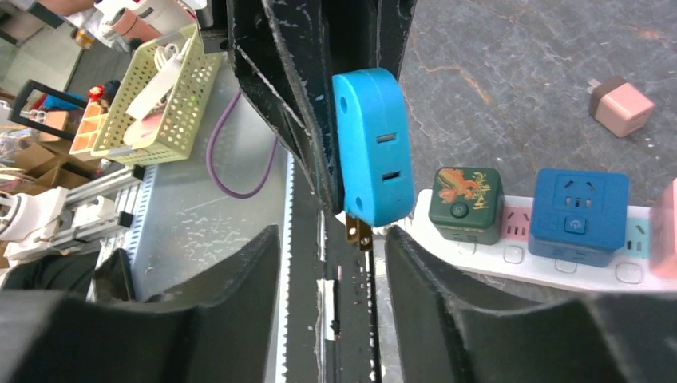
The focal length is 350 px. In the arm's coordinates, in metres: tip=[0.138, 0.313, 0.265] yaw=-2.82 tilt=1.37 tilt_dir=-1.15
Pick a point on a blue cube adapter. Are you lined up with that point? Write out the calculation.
Blue cube adapter: at (374, 151)
Going straight down, the gripper lands at: (450, 308)
Gap right in the picture ≈ 0.034 m, after correcting for the viewing angle (in raw pixels, the point is left of the landing spot)
Gap up in the picture ≈ 0.009 m
Picture right, in the arm's axes = (cos(yaw), sin(yaw)) = (cos(-2.82), sin(-2.82)) = (-0.949, -0.316)
Picture up, in the arm's axes = (-sin(yaw), cos(yaw)) = (0.316, -0.949)
Move = gap right × picture right + gap up × picture up = 0.034 × (-0.949, -0.316) + 0.009 × (0.316, -0.949) = (-0.029, -0.019) m
Goal = tip + move = (0.138, 0.313) + (-0.029, -0.019) = (0.109, 0.294) m
Distance to move = √((-0.029)² + (-0.019)²) = 0.035 m
Lined up (within 0.02 m)? 0.035 ≥ 0.02, so no
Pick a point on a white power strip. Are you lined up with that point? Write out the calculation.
White power strip: at (504, 259)
Going straight down, the gripper lands at: (450, 308)
Gap right in the picture ≈ 0.060 m
Gap up in the picture ≈ 0.035 m
Picture right, in the arm's axes = (cos(yaw), sin(yaw)) = (cos(-2.82), sin(-2.82)) = (-0.949, -0.316)
Picture up, in the arm's axes = (-sin(yaw), cos(yaw)) = (0.316, -0.949)
Move = gap right × picture right + gap up × picture up = 0.060 × (-0.949, -0.316) + 0.035 × (0.316, -0.949) = (-0.046, -0.052) m
Goal = tip + move = (0.138, 0.313) + (-0.046, -0.052) = (0.092, 0.261) m
Distance to move = √((-0.046)² + (-0.052)²) = 0.069 m
Lined up (within 0.02 m)? 0.069 ≥ 0.02, so no
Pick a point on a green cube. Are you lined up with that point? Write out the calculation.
Green cube: at (466, 203)
Going straight down, the gripper lands at: (450, 308)
Gap right in the picture ≈ 0.041 m
Gap up in the picture ≈ 0.073 m
Picture right, in the arm's axes = (cos(yaw), sin(yaw)) = (cos(-2.82), sin(-2.82)) = (-0.949, -0.316)
Picture up, in the arm's axes = (-sin(yaw), cos(yaw)) = (0.316, -0.949)
Move = gap right × picture right + gap up × picture up = 0.041 × (-0.949, -0.316) + 0.073 × (0.316, -0.949) = (-0.016, -0.082) m
Goal = tip + move = (0.138, 0.313) + (-0.016, -0.082) = (0.122, 0.231) m
Distance to move = √((-0.016)² + (-0.082)²) = 0.084 m
Lined up (within 0.02 m)? 0.084 ≥ 0.02, so no
